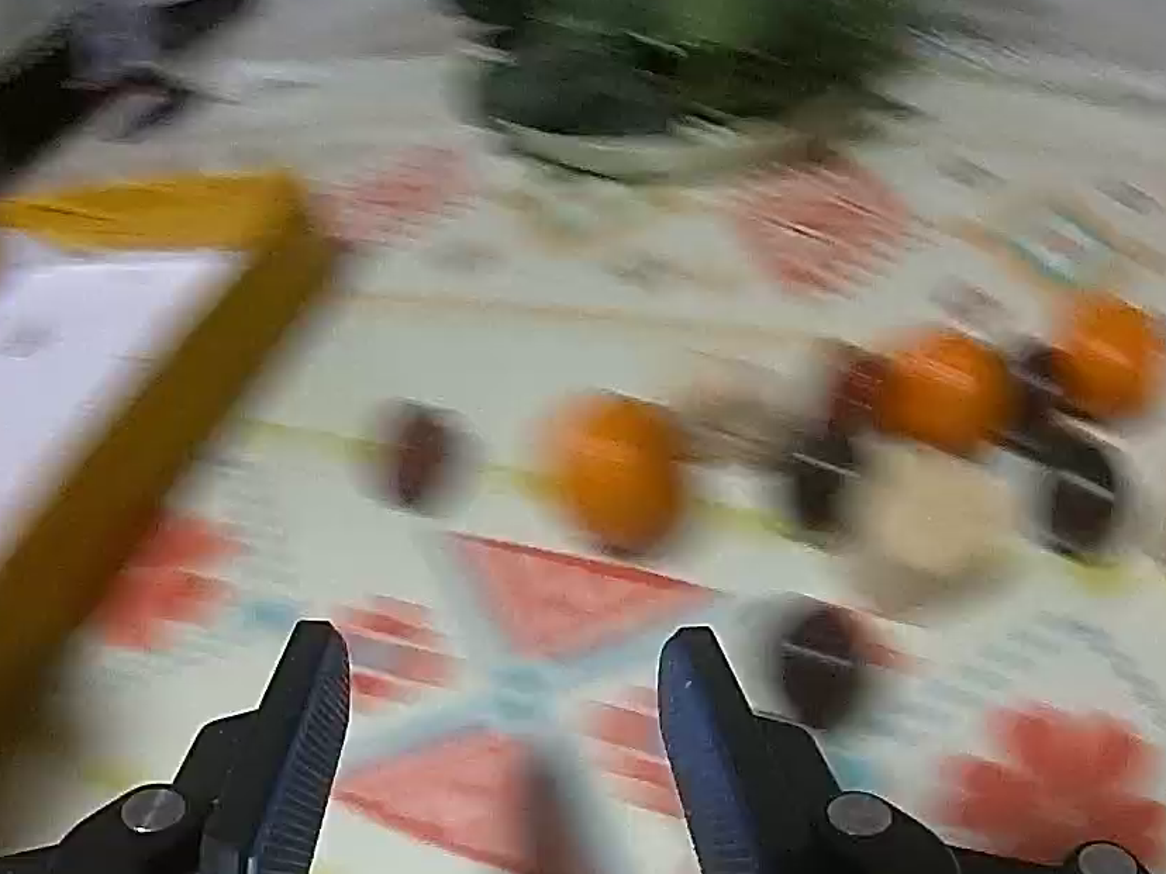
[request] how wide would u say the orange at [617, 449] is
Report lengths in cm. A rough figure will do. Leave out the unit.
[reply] 3
